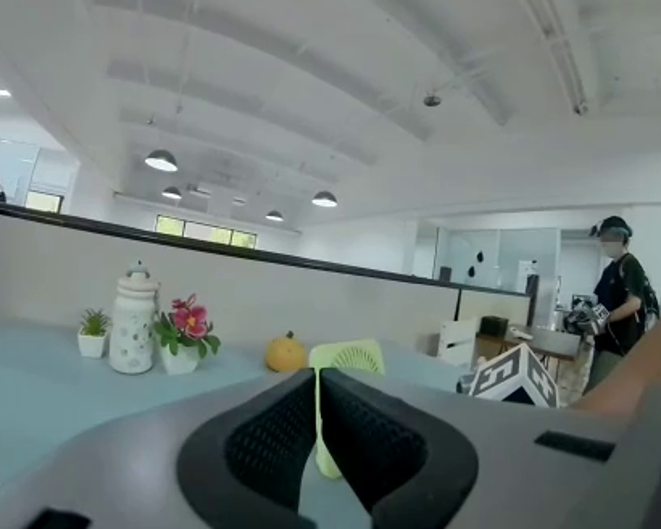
**Question:** How far is the spot at (x=123, y=384) from where the picture was taken?
**Answer:** Close to 0.29 m.

**Question:** Is the spot at (x=216, y=191) farther from the camera than the spot at (x=245, y=92), or is it the other way around?
**Answer:** That's the spot at (x=216, y=191).

**Question:** Which is the closer of the two, the spot at (x=178, y=47) or the spot at (x=126, y=194)?
**Answer:** The spot at (x=178, y=47), I think.

**Question:** From this vantage point, how far off is the spot at (x=295, y=216)?
**Answer:** It's 6.55 m away.

